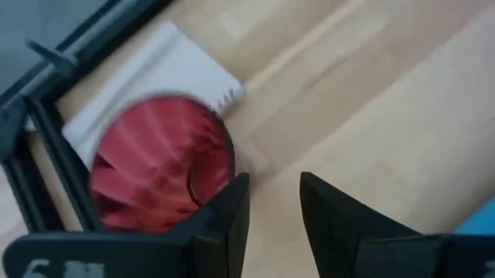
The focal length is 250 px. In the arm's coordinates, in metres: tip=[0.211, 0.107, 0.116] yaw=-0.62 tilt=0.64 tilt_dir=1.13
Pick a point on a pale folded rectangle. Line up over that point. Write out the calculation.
Pale folded rectangle: at (174, 66)
Spot straight below the gripper: (280, 200)
Error right in the image ~ -0.112 m
Error up in the image ~ 0.147 m
Image right, in the arm's axes = (cos(yaw), sin(yaw)) = (cos(-0.62), sin(-0.62)) = (0.814, -0.581)
Image up, in the arm's axes = (-sin(yaw), cos(yaw)) = (0.581, 0.814)
Move = error right * image right + error up * image up = -0.112 * (0.814, -0.581) + 0.147 * (0.581, 0.814) = (-0.006, 0.185) m
New position = tip + move = (0.211, 0.107) + (-0.006, 0.185) = (0.205, 0.292) m
Distance to move = sqrt((-0.006)**2 + 0.185**2) = 0.185 m
Lined up already (within 0.02 m)? 0.185 >= 0.02, so no
